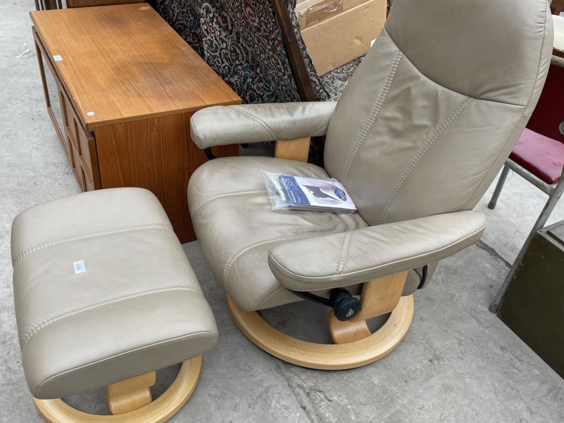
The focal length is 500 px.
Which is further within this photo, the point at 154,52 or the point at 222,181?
the point at 154,52

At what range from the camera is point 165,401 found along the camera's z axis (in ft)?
4.57

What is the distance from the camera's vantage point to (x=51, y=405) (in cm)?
133

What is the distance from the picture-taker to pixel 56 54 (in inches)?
74.4

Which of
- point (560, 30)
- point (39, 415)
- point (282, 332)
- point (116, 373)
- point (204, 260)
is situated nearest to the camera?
point (116, 373)

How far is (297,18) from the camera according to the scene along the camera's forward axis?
79.2 inches

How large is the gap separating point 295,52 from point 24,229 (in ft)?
3.25

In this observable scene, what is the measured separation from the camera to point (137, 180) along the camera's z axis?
1.75m

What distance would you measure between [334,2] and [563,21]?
1195 mm

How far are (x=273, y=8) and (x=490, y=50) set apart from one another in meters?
0.66

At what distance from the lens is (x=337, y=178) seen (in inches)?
66.8

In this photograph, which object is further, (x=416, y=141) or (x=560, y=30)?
(x=560, y=30)

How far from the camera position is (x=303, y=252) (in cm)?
113

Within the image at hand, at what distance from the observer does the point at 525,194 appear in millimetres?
2502

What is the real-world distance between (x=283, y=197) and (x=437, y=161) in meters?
0.45

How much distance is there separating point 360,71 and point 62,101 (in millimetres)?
1210

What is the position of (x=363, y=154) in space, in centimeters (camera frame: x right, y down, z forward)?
(25, -18, 158)

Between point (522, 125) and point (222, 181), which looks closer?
point (522, 125)

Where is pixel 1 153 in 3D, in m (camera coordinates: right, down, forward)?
(-1.35, -0.28, 2.36)

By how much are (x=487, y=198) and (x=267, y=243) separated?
1.48 meters

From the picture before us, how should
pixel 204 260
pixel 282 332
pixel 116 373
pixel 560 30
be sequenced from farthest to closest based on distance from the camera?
1. pixel 560 30
2. pixel 204 260
3. pixel 282 332
4. pixel 116 373

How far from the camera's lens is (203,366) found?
5.09 ft

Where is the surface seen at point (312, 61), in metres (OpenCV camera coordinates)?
(0.12, -0.58, 1.94)
